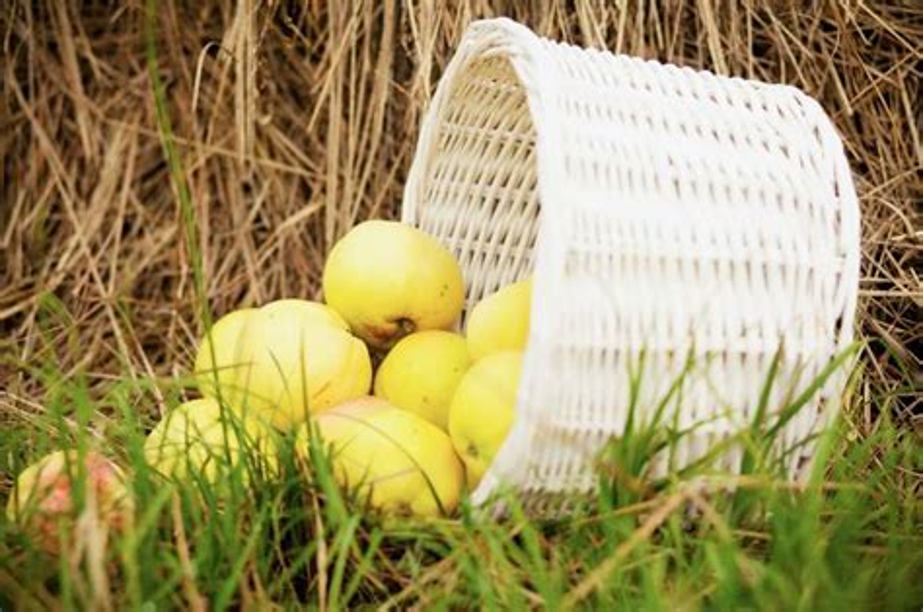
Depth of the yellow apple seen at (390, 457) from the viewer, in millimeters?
Roughly 1017 mm from the viewpoint.
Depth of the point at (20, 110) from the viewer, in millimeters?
Roughly 1457 mm from the viewpoint.
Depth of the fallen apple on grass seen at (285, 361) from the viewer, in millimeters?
Roughly 1089 mm from the viewpoint.
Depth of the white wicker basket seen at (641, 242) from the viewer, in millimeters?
Roughly 983 mm from the viewpoint.
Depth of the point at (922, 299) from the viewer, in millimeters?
Roughly 1236 mm from the viewpoint.
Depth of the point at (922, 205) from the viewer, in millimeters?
Roughly 1346 mm from the viewpoint.
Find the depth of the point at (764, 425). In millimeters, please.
About 996 mm from the camera.
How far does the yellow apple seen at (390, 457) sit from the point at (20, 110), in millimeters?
Straight line: 564 mm.
